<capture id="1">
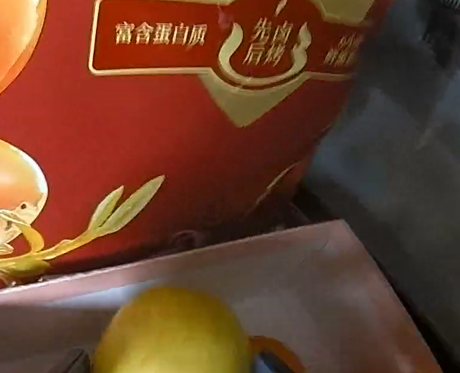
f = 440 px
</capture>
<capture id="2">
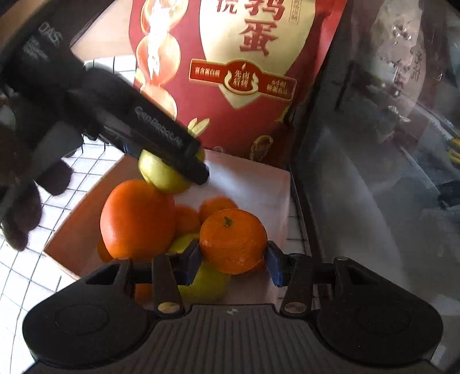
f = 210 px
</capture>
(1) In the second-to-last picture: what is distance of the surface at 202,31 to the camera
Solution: Estimated at 5.2 inches.
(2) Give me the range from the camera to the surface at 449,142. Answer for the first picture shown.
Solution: That's 9.0 inches.
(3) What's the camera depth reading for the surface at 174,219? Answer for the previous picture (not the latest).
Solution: Close to 7.4 inches.
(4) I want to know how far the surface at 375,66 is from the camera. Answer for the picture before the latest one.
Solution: 10.5 inches or so.
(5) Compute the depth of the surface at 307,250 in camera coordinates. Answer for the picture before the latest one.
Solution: Around 9.4 inches.
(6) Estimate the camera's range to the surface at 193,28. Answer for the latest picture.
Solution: I'd estimate 7.1 inches.
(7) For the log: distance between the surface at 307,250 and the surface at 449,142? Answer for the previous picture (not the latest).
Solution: Somewhere around 4.0 inches.
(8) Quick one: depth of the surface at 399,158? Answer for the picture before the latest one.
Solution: It's roughly 9.6 inches from the lens.
